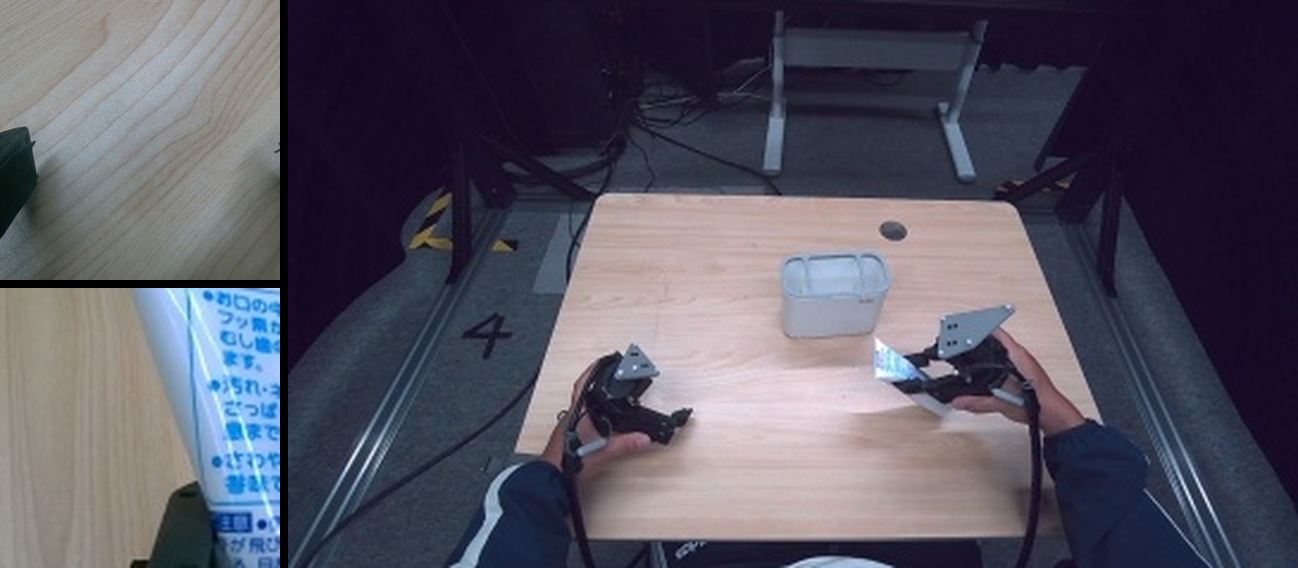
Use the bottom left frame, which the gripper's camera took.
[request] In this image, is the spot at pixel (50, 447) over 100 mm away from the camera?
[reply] yes
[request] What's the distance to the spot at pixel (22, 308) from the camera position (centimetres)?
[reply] Somewhere near 24.4 cm.
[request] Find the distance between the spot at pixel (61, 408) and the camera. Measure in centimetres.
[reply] I'd say 21.6 cm.
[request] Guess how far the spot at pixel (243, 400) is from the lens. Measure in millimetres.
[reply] The camera is 80 mm from the spot at pixel (243, 400).
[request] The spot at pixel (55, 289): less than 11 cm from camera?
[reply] no
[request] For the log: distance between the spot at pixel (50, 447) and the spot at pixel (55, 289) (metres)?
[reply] roughly 0.074 m
